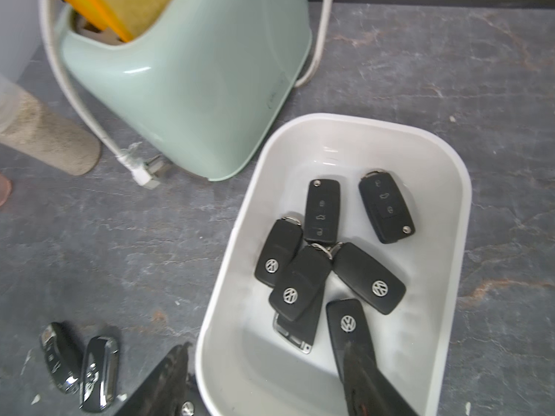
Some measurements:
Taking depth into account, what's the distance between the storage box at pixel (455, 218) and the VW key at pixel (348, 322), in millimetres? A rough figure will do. 115
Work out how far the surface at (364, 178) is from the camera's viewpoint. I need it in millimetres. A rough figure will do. 256
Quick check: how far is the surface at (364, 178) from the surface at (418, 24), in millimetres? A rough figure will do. 205
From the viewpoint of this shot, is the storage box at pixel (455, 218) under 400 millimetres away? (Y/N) Y
